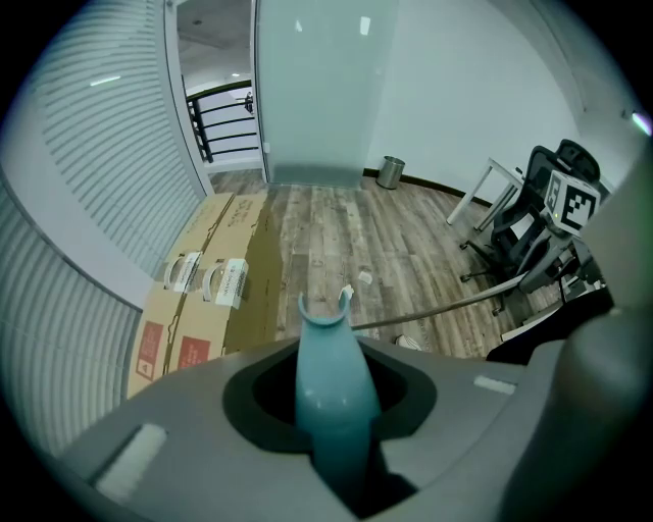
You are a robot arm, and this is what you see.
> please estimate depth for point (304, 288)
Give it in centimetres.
79.0 cm
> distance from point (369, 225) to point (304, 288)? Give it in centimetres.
68.1 cm
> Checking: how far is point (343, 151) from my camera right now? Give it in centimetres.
113.7 cm
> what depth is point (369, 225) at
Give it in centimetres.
111.4 cm
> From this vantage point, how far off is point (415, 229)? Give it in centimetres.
115.5 cm
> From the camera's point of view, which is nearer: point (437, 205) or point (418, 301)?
point (418, 301)
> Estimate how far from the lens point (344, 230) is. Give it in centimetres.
106.0 cm
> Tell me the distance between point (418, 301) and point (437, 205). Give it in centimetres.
130.6 cm
